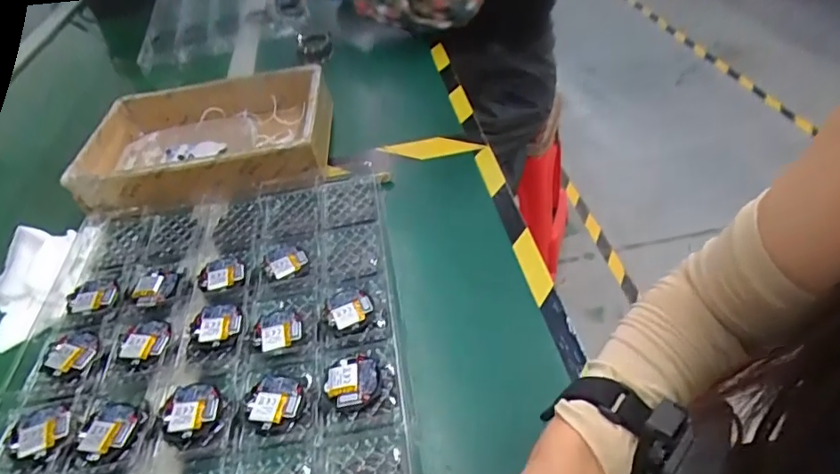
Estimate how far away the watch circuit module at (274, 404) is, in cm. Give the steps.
Endpoints: (245, 404), (307, 404)
Physical size ≈ 4.4 cm
Size in pixels = 307 - 245 = 62 px
Focal length ≈ 520 px
Distance from the camera = focal length · physical size / size in pixels = 520 · 4.4 / 62 = 36.9 cm
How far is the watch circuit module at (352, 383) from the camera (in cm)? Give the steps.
Endpoints: (356, 354), (356, 411)
Physical size ≈ 4.1 cm
Size in pixels = 411 - 354 = 57 px
Distance from the camera = focal length · physical size / size in pixels = 520 · 4.1 / 57 = 37.4 cm
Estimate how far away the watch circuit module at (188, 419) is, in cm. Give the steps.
Endpoints: (191, 383), (191, 447)
Physical size ≈ 4.5 cm
Size in pixels = 447 - 383 = 64 px
Distance from the camera = focal length · physical size / size in pixels = 520 · 4.5 / 64 = 36.6 cm
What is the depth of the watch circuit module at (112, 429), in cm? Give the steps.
Endpoints: (131, 403), (87, 463)
Physical size ≈ 5.2 cm
Size in pixels = √((131 - 87)² + (463 - 403)²) = 74 px
Distance from the camera = focal length · physical size / size in pixels = 520 · 5.2 / 74 = 36.5 cm
